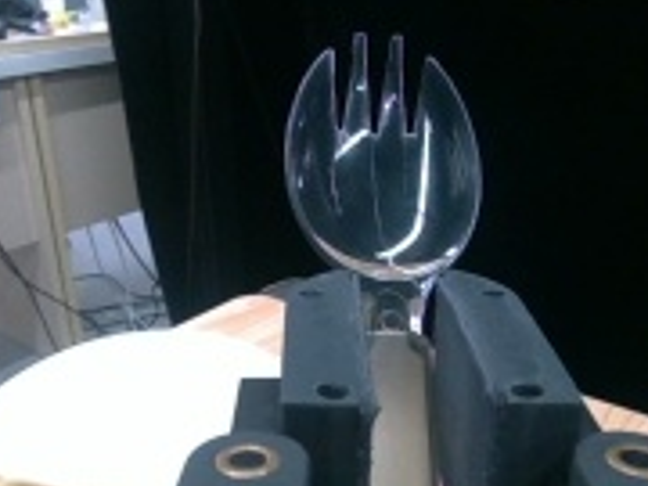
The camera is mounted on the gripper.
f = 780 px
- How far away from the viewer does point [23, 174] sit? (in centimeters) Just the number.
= 159.1
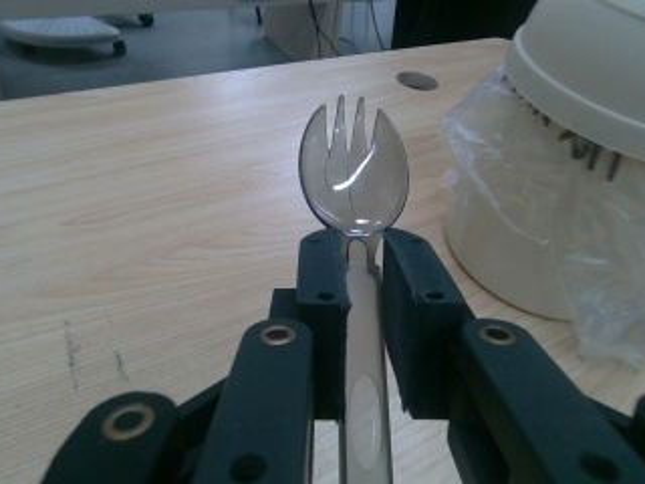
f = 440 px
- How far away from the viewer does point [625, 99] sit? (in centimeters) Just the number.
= 18.8
